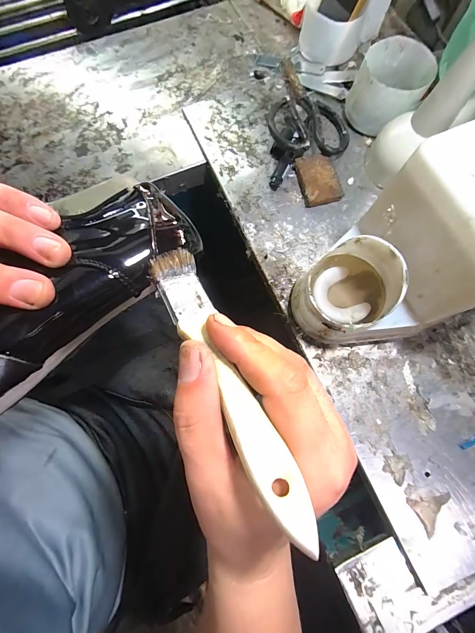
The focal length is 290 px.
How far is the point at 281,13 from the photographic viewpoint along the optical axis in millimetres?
463

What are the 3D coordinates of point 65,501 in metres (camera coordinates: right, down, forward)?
(-0.169, 0.182, 0.281)

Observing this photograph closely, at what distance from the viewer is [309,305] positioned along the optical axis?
29.2 cm

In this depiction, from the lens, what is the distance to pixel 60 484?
288 millimetres

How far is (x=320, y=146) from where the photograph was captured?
0.375 metres

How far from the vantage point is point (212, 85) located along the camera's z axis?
43.8 centimetres

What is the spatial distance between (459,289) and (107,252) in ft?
0.884

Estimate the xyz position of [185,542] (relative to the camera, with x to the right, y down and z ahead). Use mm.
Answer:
(-70, 304, 385)

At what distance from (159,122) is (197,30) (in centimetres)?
20.0

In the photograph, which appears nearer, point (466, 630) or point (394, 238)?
point (394, 238)

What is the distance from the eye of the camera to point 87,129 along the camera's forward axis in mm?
421

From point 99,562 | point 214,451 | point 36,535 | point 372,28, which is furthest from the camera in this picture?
point 372,28

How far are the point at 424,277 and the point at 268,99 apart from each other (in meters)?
0.351

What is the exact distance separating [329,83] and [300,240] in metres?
0.268

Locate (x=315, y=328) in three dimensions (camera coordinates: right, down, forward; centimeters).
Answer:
(8.5, 1.3, 31.2)

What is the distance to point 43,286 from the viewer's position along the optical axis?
13.6cm

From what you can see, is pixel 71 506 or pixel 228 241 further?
pixel 228 241

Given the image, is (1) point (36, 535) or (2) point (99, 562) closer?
(1) point (36, 535)

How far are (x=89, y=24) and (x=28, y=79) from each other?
248mm

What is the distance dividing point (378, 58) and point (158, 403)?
0.563 m

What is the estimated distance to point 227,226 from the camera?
0.491 metres

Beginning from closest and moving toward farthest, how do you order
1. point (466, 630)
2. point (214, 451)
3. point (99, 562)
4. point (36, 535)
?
point (214, 451) < point (36, 535) < point (99, 562) < point (466, 630)

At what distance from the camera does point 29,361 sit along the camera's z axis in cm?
13.9
